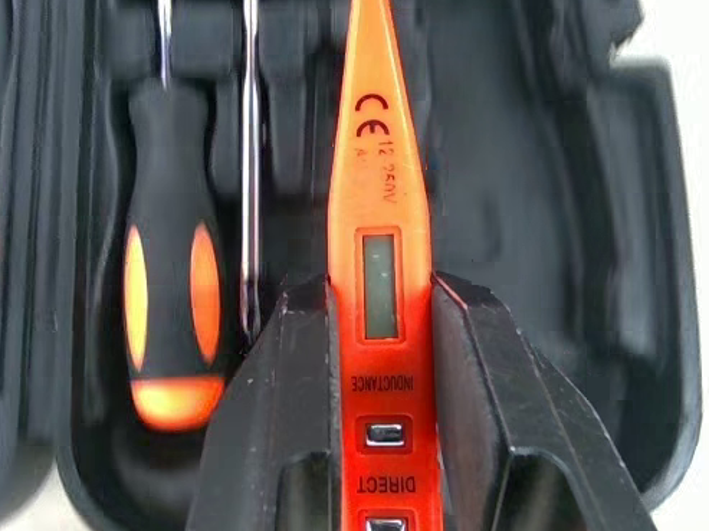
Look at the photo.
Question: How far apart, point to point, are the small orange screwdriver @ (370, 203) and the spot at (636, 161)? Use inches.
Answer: I get 2.9 in.

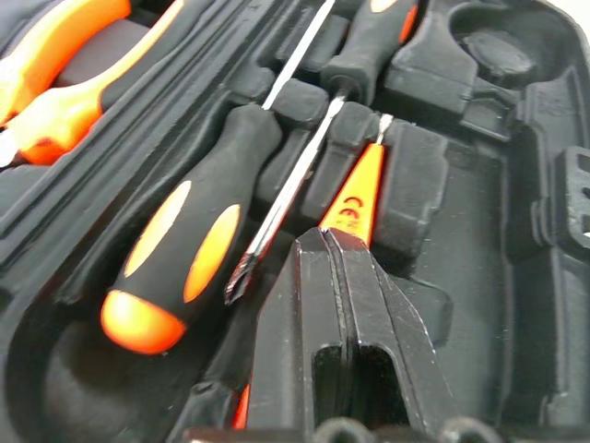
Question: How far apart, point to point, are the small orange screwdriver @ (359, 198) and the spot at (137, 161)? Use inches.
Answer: I get 2.6 in.

